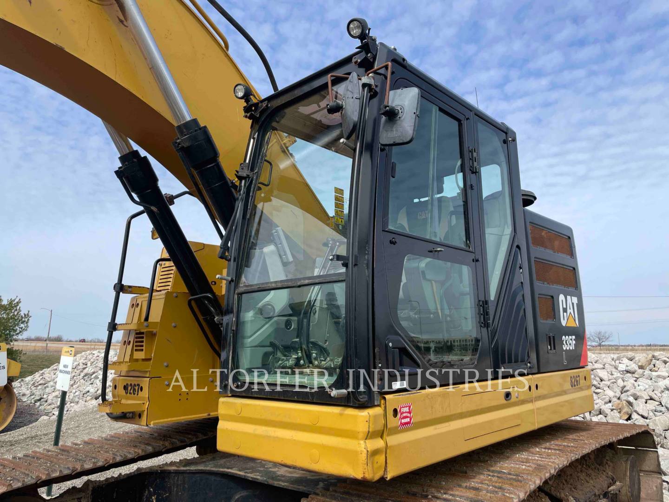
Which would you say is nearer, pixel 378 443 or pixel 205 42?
pixel 378 443

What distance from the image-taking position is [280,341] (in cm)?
262

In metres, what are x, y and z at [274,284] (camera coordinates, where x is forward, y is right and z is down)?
(2.67, -0.30, 0.17)

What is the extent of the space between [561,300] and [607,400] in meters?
5.69

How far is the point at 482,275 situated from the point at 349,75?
1266mm

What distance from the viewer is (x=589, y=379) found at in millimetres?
3936

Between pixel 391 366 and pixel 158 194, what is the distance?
6.65ft

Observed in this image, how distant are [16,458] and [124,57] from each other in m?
2.59

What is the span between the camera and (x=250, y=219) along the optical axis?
2936mm

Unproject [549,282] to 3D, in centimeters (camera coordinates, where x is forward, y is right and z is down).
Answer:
(373, 149, 22)

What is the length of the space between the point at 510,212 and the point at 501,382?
1127 mm

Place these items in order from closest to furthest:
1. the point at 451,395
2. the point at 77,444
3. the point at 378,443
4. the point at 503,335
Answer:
the point at 378,443 < the point at 451,395 < the point at 503,335 < the point at 77,444

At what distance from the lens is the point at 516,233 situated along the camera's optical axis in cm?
339

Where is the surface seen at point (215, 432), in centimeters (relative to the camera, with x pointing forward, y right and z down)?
(378, -83, 127)

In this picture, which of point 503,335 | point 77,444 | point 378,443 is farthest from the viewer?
point 77,444

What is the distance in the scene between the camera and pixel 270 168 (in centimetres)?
300

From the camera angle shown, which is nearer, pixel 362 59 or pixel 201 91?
pixel 362 59

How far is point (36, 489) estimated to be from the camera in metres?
3.24

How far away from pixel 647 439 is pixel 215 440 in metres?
3.35

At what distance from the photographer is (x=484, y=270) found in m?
2.93

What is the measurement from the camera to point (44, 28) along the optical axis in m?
2.88

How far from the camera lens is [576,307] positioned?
4.07m

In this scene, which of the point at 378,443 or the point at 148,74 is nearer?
the point at 378,443
